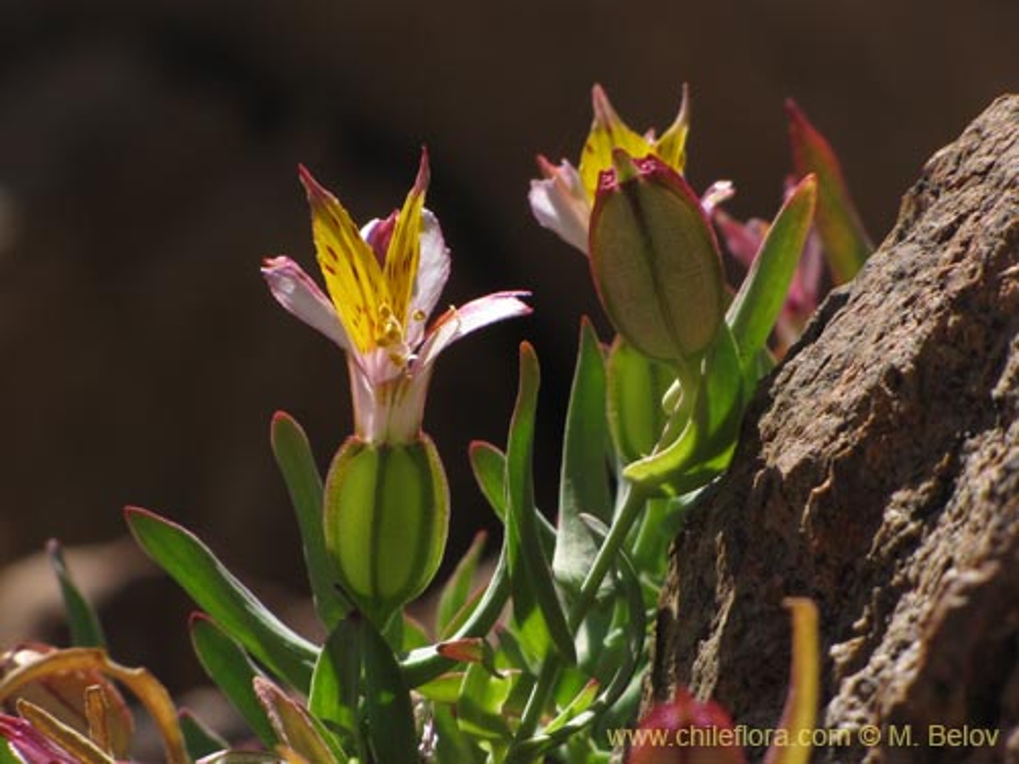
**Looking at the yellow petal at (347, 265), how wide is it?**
~5 mm.

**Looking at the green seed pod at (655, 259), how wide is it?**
~12 mm.

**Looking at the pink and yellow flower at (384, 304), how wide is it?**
~28 mm.

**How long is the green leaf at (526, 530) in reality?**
~30 mm.

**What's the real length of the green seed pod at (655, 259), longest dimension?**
~20 mm.

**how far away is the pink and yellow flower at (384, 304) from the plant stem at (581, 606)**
~35 mm.

